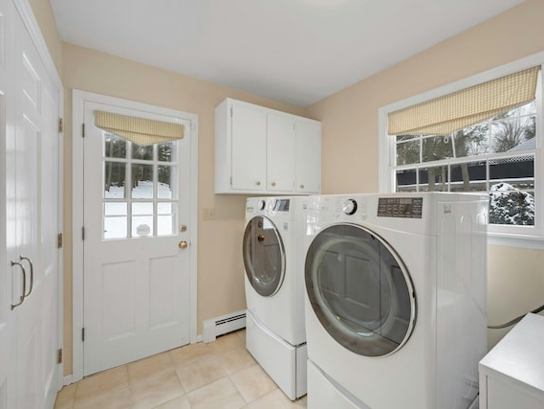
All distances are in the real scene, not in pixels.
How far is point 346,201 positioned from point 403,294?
0.46 m

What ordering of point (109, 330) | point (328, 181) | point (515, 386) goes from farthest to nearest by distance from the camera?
point (328, 181) → point (109, 330) → point (515, 386)

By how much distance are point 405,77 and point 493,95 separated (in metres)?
0.65

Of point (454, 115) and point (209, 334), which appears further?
point (209, 334)

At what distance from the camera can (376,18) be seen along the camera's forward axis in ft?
5.14

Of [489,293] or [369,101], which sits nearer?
[489,293]

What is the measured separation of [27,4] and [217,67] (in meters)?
1.27

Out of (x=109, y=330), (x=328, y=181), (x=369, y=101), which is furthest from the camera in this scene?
(x=328, y=181)

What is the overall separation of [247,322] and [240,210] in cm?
103

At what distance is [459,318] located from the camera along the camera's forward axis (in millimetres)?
1089

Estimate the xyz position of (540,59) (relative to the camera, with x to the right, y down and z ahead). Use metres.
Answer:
(1.47, -0.79, 1.36)

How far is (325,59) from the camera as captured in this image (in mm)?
2007

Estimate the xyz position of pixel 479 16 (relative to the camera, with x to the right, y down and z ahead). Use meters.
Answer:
(1.27, -1.15, 1.53)

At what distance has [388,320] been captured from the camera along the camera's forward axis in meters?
1.07

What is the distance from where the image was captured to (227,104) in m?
2.19

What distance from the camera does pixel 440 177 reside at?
1.88 meters

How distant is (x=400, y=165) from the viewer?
2.11 m

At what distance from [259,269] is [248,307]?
0.42m

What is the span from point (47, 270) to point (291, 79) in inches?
90.1

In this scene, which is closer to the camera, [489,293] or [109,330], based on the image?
[489,293]

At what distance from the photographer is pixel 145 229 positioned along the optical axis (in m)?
2.08

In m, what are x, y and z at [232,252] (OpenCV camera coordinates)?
(-0.39, 0.47, 2.49)

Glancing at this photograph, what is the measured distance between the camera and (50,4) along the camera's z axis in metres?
1.45
